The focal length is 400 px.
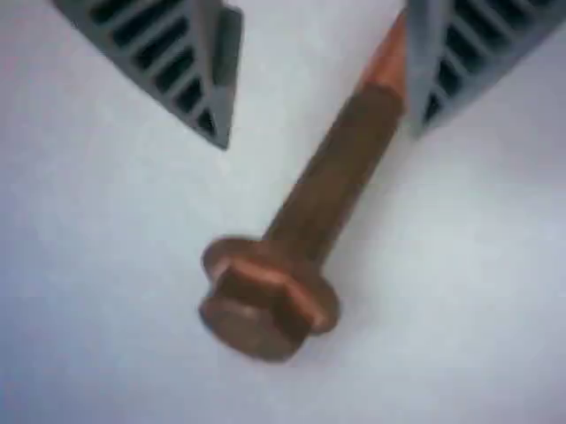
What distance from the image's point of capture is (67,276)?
17.6 cm

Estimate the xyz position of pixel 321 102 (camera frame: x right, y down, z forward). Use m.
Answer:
(0.014, -0.040, 0.144)

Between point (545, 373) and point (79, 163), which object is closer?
point (79, 163)

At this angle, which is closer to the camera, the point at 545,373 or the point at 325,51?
the point at 325,51

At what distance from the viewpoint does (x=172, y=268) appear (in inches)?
6.92

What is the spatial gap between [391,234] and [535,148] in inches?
2.54

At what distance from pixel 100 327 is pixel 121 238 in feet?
0.17

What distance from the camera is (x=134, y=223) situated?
16.5cm

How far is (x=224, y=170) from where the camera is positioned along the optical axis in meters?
0.16

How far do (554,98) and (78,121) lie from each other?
0.577 feet

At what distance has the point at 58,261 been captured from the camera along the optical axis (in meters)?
0.17

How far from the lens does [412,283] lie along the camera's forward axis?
0.605ft

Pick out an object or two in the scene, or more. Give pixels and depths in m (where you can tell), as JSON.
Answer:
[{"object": "sheet", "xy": [107, 292], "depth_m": 0.181}, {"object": "bolt", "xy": [309, 222]}]

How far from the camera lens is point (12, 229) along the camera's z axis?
0.544 ft

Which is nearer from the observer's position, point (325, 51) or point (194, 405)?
point (325, 51)

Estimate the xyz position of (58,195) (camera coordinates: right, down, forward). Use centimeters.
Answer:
(-8.8, -0.6, 15.9)

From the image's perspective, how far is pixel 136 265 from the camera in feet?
0.57

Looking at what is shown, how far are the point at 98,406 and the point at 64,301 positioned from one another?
71 millimetres
